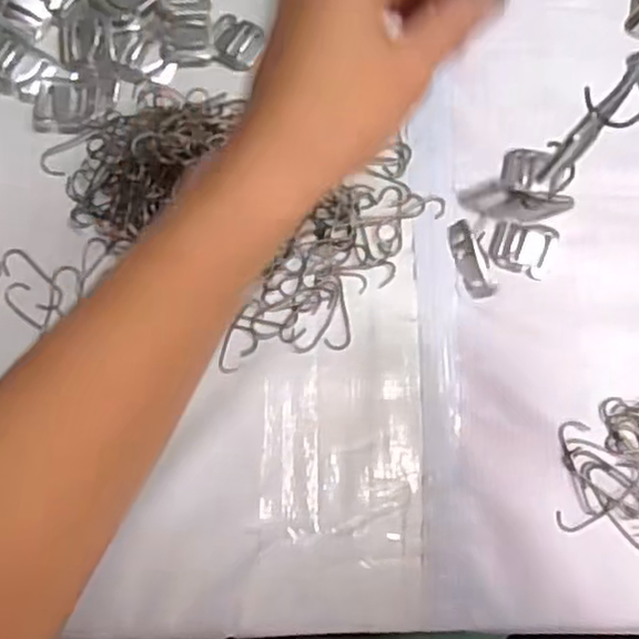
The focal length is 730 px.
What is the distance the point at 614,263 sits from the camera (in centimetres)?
40.2

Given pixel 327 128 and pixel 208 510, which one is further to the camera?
pixel 208 510

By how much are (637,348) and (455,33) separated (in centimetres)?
20.9

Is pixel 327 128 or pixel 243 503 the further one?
pixel 243 503

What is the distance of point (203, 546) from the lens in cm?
36.6

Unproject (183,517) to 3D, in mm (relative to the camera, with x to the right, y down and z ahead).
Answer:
(-67, 100, 369)

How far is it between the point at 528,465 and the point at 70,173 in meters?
0.299

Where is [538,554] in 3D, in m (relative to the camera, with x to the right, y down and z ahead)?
(0.111, 0.119, 0.364)

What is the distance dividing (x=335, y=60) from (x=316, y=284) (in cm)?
17.9

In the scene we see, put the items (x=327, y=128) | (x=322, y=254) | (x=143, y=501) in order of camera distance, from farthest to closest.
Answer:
(x=322, y=254)
(x=143, y=501)
(x=327, y=128)

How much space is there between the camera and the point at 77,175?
1.381ft

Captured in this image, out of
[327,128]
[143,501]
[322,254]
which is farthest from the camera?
[322,254]

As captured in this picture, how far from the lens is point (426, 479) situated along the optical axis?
1.238 ft

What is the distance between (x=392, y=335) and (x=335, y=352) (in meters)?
0.032

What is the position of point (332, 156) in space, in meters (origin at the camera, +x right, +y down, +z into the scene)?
(0.005, -0.053, 0.240)

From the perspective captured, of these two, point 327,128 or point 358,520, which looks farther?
point 358,520

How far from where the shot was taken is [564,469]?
0.376 m

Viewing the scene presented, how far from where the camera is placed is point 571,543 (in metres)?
0.365

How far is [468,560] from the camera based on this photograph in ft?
1.198

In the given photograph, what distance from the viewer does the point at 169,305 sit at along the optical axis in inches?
9.58

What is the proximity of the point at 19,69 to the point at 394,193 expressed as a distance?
230 mm

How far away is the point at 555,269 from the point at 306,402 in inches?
6.17

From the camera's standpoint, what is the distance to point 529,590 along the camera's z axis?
0.359 m
